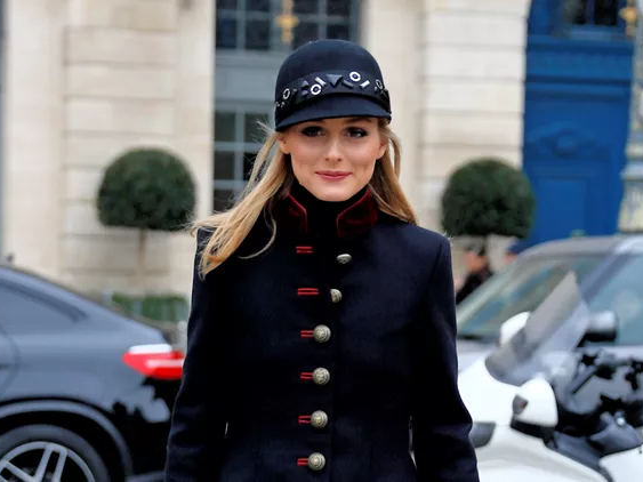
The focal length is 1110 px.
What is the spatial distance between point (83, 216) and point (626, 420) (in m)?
9.31

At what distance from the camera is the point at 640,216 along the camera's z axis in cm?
879

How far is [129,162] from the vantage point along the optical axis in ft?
37.3

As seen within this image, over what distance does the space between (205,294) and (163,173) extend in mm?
9257

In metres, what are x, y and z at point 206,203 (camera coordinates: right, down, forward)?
(-1.29, -0.42, 12.44)

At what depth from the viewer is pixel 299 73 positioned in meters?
2.15

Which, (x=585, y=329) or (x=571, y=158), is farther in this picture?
(x=571, y=158)

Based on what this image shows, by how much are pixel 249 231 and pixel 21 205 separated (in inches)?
403

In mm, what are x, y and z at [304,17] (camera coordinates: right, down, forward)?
(-198, -2575, 12790)

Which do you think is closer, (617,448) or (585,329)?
(617,448)

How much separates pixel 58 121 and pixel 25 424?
691 cm

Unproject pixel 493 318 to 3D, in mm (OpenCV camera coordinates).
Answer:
(963, 430, 6189)

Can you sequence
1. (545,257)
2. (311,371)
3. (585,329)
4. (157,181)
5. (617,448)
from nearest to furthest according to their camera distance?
(311,371), (617,448), (585,329), (545,257), (157,181)

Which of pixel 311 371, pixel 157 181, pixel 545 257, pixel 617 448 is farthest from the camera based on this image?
pixel 157 181

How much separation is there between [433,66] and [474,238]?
78.5 inches

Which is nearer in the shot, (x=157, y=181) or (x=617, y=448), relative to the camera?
(x=617, y=448)

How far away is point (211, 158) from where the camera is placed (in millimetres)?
12472

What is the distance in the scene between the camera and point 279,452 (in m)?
2.14

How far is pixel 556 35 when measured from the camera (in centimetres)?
1310

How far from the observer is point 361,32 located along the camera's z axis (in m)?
12.9

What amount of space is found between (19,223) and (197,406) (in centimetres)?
1028

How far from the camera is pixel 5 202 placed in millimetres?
12001

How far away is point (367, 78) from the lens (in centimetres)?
213
